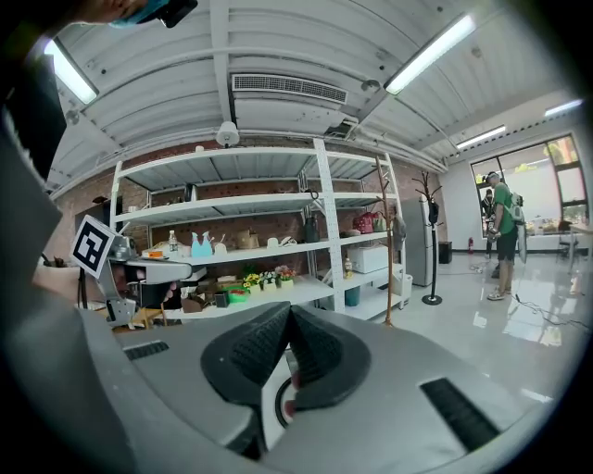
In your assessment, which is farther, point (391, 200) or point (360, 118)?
point (391, 200)

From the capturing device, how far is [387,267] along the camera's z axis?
143.9 cm

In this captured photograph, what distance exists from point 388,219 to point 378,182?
1.520m

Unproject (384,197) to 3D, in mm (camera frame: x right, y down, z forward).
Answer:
(760, -332, 1048)

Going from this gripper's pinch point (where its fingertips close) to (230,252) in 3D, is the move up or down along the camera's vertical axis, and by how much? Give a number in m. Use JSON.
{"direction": "down", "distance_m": 0.079}

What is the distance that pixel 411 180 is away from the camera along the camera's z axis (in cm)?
253.4

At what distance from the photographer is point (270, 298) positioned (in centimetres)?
112.2

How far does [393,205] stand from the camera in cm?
224.8

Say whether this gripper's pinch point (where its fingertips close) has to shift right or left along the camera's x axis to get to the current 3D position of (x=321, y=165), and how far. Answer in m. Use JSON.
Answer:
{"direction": "right", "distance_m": 0.253}

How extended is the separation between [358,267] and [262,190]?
1429mm

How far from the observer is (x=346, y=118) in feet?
5.011

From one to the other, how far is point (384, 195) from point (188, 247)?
183.3 cm

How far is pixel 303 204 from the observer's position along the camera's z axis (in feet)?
4.489

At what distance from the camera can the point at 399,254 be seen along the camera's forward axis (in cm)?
221.4

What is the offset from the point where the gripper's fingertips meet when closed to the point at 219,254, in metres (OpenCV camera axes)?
(-0.568, 0.080, 0.887)

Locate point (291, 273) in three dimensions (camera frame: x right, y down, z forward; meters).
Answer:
(-0.028, 0.349, 1.299)

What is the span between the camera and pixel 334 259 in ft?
3.820

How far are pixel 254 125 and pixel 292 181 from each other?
878 mm

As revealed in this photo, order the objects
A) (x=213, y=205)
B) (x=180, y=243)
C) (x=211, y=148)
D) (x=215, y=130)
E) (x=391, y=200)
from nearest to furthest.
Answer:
(x=213, y=205), (x=180, y=243), (x=215, y=130), (x=211, y=148), (x=391, y=200)

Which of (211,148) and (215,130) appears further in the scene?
(211,148)

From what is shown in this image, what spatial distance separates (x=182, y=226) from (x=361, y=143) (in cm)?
278.5

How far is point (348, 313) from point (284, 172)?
1.761 m

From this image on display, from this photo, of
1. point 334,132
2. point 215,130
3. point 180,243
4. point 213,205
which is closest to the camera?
point 213,205

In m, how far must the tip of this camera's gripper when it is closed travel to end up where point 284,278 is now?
1.231

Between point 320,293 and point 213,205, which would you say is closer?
point 213,205

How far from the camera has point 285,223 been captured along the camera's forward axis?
5.682 ft

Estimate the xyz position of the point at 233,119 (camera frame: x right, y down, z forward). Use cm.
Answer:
(-78.2, -151.7, 142.1)
